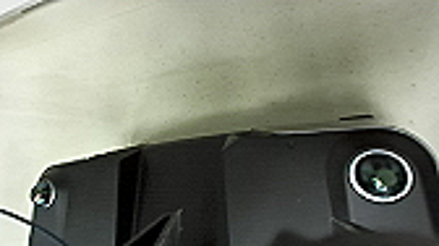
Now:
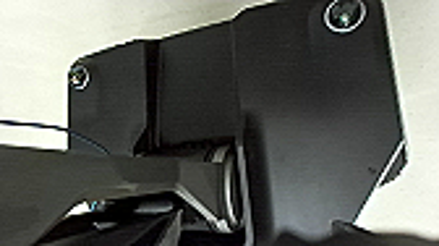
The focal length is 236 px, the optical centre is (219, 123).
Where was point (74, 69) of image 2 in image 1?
[40, 184]
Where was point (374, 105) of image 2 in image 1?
out of view
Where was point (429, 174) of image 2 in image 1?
out of view
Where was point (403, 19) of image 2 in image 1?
out of view
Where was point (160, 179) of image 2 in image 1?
out of view
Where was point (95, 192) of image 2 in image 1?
out of view
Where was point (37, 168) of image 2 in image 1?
out of view
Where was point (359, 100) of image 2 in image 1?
out of view
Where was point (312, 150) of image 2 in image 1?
out of view
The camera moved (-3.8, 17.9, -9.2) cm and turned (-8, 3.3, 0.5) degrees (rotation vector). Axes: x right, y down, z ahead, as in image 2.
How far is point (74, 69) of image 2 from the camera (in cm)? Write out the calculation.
In image 1: (40, 184)
Lens distortion: small
Corrected for the turn = (40, 184) rotated by (8, -3.3, -0.5) degrees = (23, 153)
Parallax in y = 153 - 69 = 84 px
Pixels from centre = 153 - 123 = 30 px
Depth = (focal length * move down - pixels from centre * move ahead) / parallax = (236 * 17.9 - 30 * (-9.2)) / 84 = (4224.4 - (-276)) / 84 = 4500.4 / 84 = 53.6 cm
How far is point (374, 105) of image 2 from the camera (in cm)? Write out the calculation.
In image 1: out of view, so can't triangulate
Estimated depth ≈ 34.0 cm
